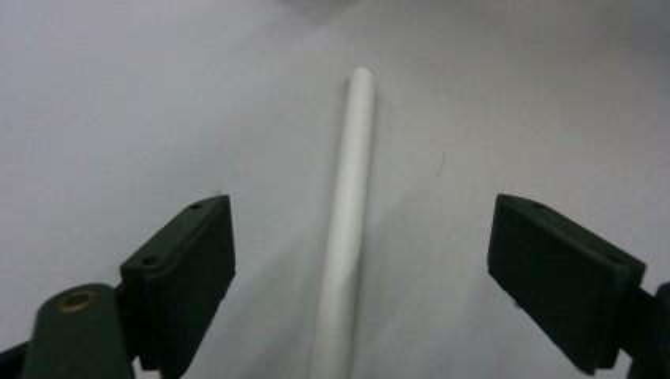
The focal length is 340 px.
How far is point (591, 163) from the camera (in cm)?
15.9
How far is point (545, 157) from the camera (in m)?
0.159
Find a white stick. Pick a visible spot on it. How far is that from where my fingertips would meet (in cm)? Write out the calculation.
Where the fingertips would meet: at (364, 212), depth: about 11.4 cm
White stick: at (334, 335), depth: about 11.3 cm
Forward = object depth - fingertip depth = 11.3 - 11.4 = -0.1 cm
Right of the fingertips: about -1.0 cm
Down from the fingertips: about 4.1 cm
Total distance = sqrt(forward^2 + right^2 + down^2) = sqrt((-0.1)^2 + (-1.0)^2 + 4.1^2) = 4.2 cm
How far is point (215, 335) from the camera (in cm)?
11.4
